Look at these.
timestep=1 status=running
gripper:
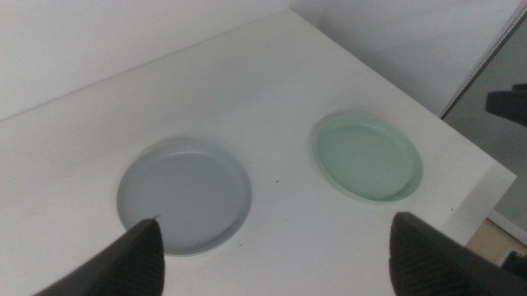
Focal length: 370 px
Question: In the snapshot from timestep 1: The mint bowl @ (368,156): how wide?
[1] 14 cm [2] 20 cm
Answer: [2] 20 cm

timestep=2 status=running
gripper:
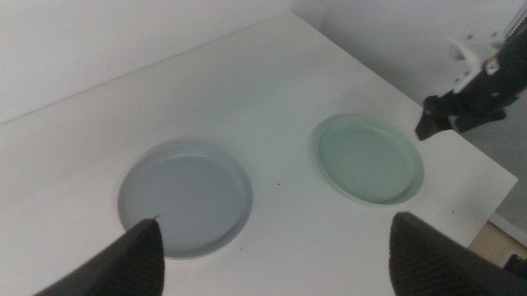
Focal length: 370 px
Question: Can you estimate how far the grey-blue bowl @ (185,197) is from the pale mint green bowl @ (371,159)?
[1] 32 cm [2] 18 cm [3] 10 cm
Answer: [1] 32 cm

